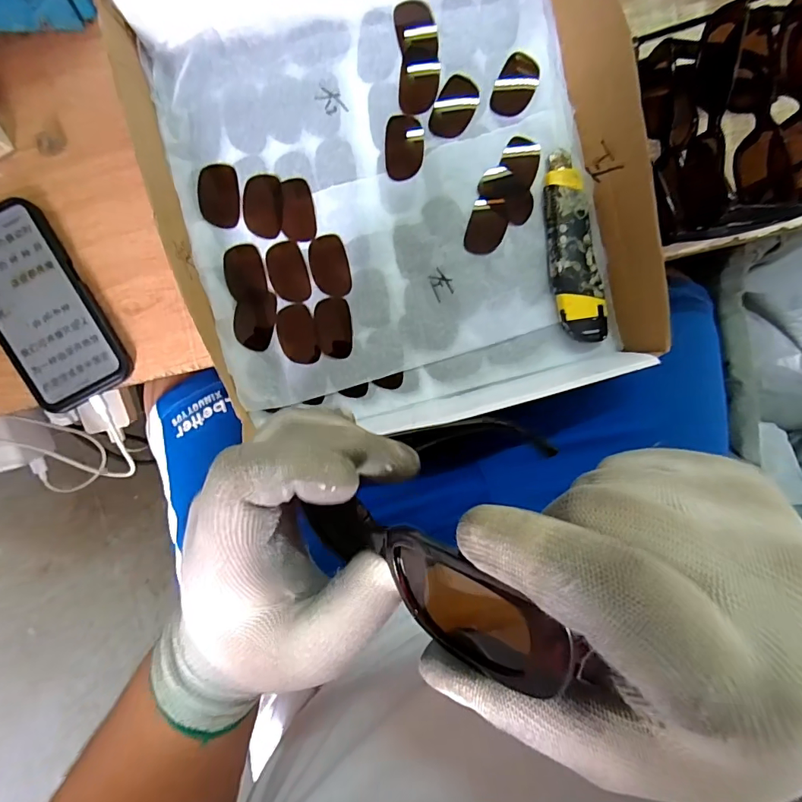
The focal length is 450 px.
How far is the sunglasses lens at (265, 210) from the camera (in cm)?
37.3
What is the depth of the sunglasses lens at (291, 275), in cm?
37.6
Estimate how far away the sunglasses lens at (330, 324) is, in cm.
38.3
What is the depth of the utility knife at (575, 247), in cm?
37.8
